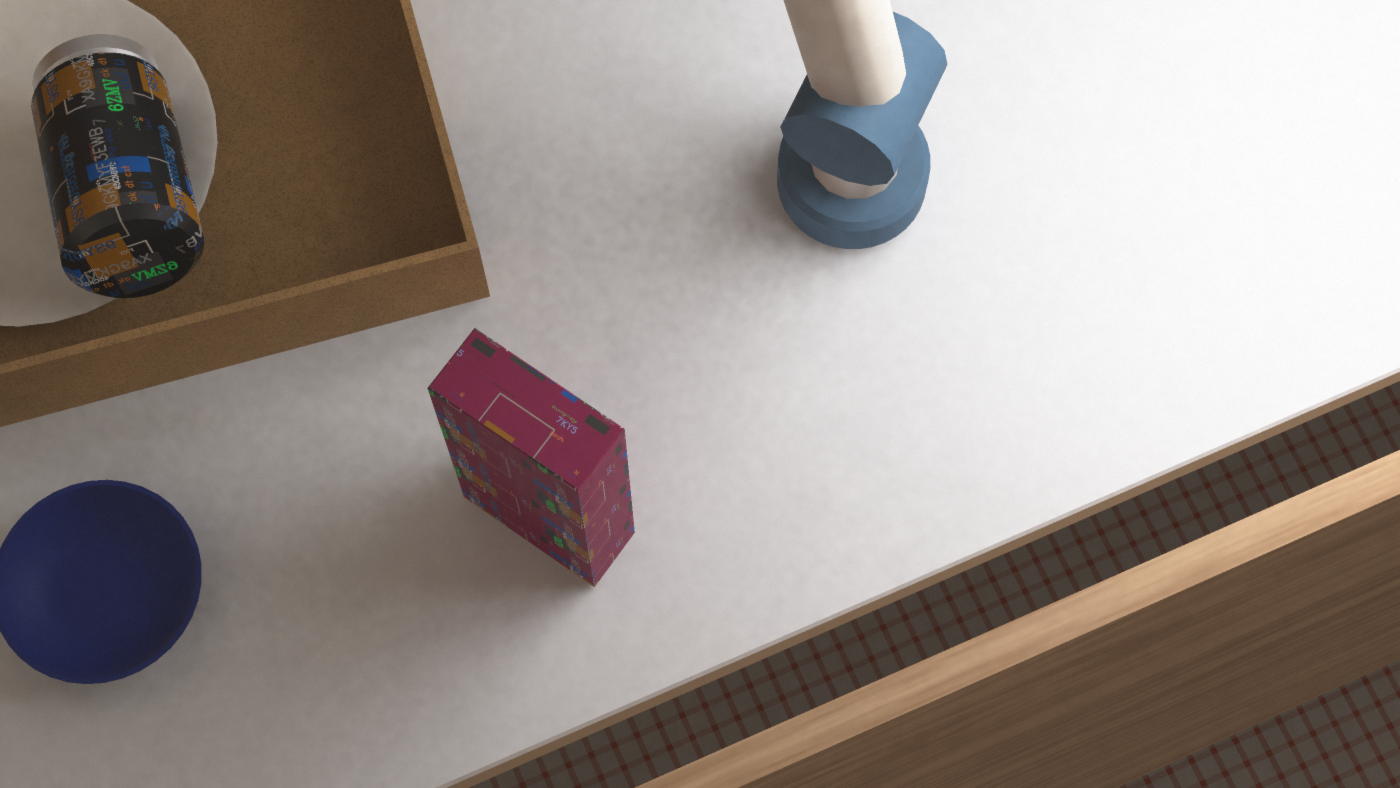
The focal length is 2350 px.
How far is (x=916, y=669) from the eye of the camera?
3.734 ft

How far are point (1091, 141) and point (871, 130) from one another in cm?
21.3

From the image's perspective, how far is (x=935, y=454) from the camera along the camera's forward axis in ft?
4.390

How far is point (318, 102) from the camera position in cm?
140.6

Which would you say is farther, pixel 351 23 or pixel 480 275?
pixel 351 23

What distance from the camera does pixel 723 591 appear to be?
1312mm

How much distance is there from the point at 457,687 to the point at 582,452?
22.0cm

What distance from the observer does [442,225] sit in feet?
4.529

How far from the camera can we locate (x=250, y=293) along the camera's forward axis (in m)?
1.367

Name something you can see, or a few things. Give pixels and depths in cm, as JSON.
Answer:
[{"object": "jar", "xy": [114, 168], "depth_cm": 127.8}]

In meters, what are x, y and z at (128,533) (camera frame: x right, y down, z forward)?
(-0.321, 0.078, 1.317)

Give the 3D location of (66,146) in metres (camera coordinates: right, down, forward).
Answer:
(-0.350, -0.137, 1.296)

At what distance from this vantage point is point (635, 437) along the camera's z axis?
134.1cm

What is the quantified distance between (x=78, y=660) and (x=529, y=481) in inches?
11.57

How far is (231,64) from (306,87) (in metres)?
0.049

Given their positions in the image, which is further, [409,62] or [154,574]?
[409,62]

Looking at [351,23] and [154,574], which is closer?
[154,574]

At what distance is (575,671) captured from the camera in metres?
1.298
